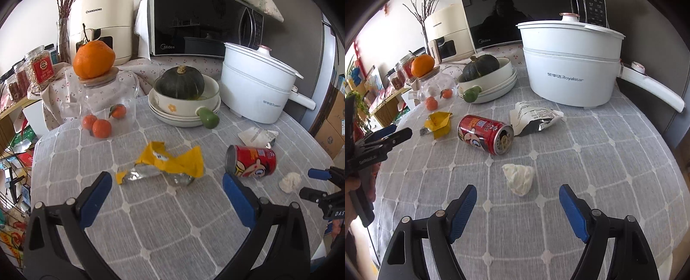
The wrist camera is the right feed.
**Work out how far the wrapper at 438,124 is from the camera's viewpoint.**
245 millimetres

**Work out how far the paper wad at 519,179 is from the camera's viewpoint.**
138 millimetres

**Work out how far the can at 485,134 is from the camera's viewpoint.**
180 millimetres

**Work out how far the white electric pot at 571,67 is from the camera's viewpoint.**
175 millimetres

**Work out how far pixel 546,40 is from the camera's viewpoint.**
156 millimetres

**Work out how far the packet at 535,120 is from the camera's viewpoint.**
209 millimetres

